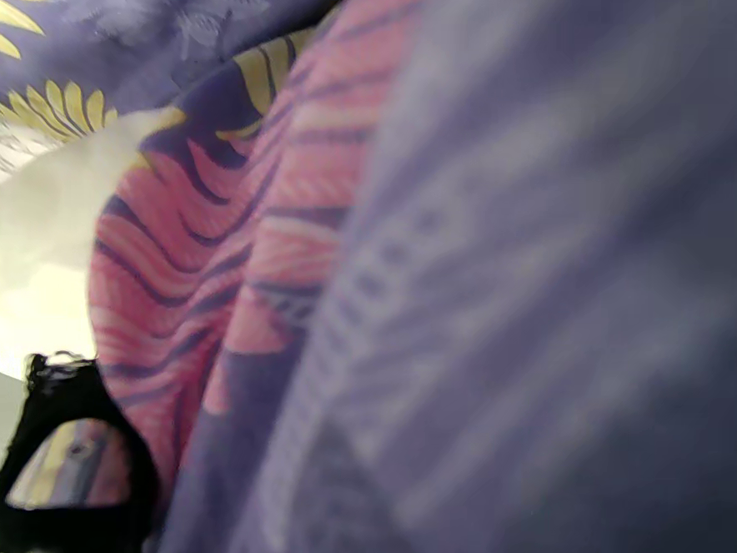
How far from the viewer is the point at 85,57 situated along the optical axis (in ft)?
0.491

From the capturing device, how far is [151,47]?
0.149 meters

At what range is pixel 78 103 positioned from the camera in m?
0.175

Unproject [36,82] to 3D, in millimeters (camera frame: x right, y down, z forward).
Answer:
(-129, -76, 159)

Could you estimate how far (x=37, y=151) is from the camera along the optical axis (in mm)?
210

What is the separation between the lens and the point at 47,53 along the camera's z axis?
0.146 m

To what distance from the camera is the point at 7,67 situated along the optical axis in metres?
0.149

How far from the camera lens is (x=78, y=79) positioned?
0.161m

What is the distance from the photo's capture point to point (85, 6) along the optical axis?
13.1 centimetres

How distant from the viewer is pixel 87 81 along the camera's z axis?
162 mm
